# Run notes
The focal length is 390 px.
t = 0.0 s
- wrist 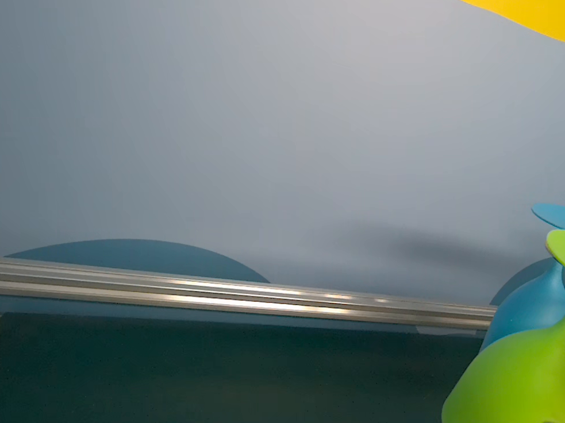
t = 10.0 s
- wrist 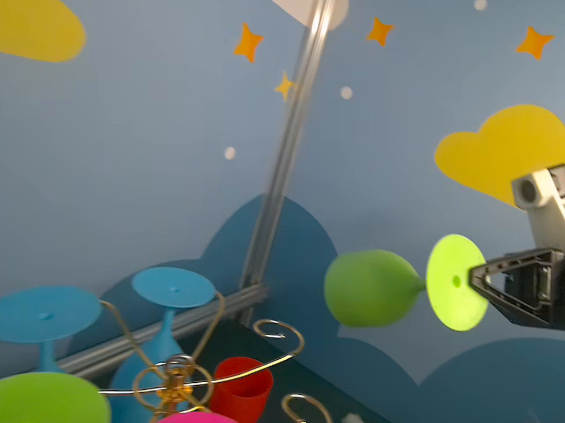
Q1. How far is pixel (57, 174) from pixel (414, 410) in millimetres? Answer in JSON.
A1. {"value_mm": 767}

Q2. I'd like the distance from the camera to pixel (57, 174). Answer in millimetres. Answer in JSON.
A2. {"value_mm": 554}

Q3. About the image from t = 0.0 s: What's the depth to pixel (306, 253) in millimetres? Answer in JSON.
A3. {"value_mm": 570}

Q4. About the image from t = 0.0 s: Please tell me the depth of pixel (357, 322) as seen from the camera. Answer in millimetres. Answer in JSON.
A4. {"value_mm": 619}

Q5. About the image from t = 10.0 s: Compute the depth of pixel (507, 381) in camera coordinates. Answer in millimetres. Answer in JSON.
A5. {"value_mm": 692}

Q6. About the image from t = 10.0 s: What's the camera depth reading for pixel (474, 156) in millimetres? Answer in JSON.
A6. {"value_mm": 701}

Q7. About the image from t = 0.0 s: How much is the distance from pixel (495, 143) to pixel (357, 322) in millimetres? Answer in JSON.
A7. {"value_mm": 337}

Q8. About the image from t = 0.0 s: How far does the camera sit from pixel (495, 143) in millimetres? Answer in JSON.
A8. {"value_mm": 495}

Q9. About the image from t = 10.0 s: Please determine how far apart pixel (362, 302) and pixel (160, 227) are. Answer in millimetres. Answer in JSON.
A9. {"value_mm": 454}

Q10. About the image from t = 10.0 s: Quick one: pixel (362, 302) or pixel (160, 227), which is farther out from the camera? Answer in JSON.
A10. {"value": "pixel (160, 227)"}

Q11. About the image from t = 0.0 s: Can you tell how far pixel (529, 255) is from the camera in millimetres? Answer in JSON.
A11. {"value_mm": 587}

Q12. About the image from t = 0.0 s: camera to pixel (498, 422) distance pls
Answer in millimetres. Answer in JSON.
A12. {"value_mm": 217}

